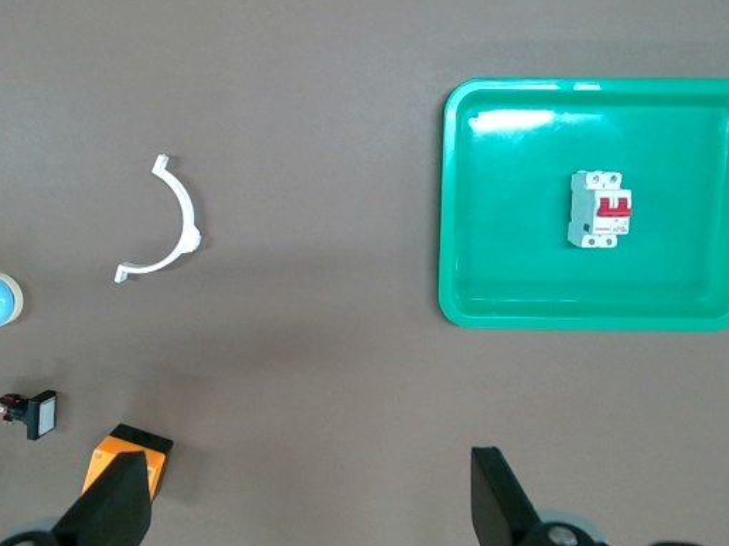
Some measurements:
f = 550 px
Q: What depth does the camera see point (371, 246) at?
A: 62.1 centimetres.
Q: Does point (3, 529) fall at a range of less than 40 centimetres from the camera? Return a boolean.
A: False
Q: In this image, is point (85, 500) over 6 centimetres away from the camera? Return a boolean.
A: True
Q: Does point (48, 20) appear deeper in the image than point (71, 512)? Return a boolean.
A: True
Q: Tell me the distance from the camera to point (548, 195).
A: 60.9 centimetres.
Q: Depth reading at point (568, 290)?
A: 62.8 centimetres.
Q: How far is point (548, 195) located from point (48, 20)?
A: 58.0 centimetres.
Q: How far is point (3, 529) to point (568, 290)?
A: 76.7 centimetres.
